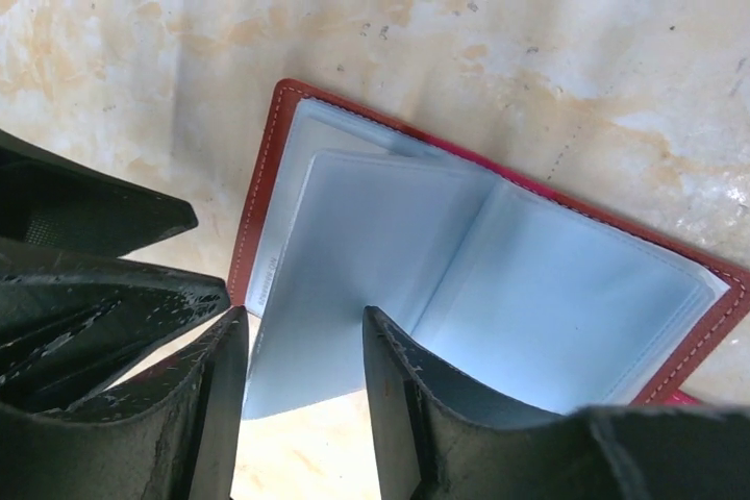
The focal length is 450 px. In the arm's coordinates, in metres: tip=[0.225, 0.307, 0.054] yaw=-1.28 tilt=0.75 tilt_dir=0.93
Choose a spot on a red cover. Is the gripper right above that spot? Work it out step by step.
Red cover: at (732, 306)
Where the gripper would land: (306, 315)
Error right in the picture ≈ 0.115 m
Error up in the picture ≈ 0.012 m
Picture right, in the arm's axes = (cos(yaw), sin(yaw)) = (cos(-1.28), sin(-1.28)) = (0.287, -0.958)
Picture up, in the arm's axes = (-sin(yaw), cos(yaw)) = (0.958, 0.287)
Move = error right × picture right + error up × picture up = 0.115 × (0.287, -0.958) + 0.012 × (0.958, 0.287) = (0.045, -0.107) m
New position = tip + move = (0.225, 0.307) + (0.045, -0.107) = (0.270, 0.200) m
Length of the move = √(0.045² + (-0.107)²) = 0.116 m
Lined up (within 0.02 m)? 0.116 ≥ 0.02, so no
